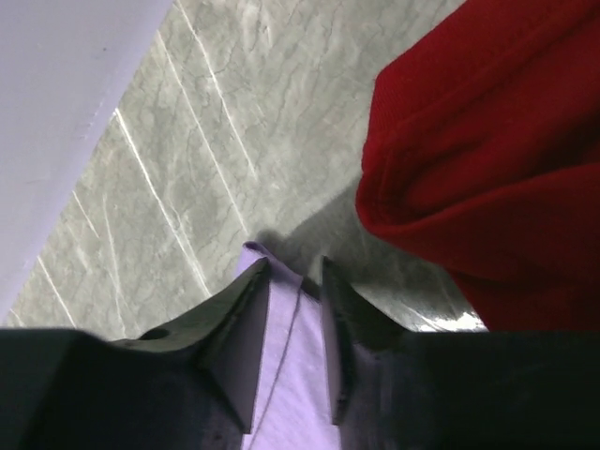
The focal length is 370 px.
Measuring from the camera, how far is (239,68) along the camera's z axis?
0.141 meters

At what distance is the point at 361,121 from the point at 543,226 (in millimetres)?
65

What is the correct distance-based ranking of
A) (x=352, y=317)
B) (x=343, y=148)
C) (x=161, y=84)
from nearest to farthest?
(x=352, y=317) < (x=343, y=148) < (x=161, y=84)

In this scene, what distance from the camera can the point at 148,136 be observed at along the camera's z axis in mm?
174

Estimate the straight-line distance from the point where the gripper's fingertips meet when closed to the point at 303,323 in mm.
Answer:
31

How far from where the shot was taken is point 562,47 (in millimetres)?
91

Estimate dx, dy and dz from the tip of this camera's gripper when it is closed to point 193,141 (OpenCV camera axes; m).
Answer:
(-0.045, -0.055, 0.013)

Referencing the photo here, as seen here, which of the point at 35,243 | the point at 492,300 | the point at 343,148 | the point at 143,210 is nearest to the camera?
the point at 492,300

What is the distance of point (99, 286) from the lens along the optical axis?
235 millimetres

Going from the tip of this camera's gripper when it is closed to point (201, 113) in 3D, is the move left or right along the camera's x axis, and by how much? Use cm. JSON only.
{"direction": "left", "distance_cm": 4.0}

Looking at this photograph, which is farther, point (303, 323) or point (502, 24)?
point (303, 323)

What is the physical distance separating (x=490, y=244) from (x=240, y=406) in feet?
0.255

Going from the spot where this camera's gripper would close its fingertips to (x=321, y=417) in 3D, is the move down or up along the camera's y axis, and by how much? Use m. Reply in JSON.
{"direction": "down", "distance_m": 0.077}

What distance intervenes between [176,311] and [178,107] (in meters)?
0.112

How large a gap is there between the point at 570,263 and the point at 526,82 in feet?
0.160

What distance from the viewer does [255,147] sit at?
149 millimetres

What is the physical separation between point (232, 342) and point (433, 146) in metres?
0.079

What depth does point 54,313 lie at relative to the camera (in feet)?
0.904

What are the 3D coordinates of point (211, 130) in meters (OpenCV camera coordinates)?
(-0.041, -0.039, 0.156)

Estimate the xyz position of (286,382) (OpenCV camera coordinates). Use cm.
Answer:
(-1.0, 7.9, 18.3)

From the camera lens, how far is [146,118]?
0.561 feet

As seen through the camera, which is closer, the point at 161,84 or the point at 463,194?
the point at 463,194

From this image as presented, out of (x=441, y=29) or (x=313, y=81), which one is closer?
(x=441, y=29)

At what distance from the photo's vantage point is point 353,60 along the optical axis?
121 mm

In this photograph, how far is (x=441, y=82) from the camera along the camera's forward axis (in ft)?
0.348

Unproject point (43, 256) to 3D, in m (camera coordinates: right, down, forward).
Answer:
(-0.185, 0.023, 0.256)

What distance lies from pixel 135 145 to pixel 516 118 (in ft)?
0.534
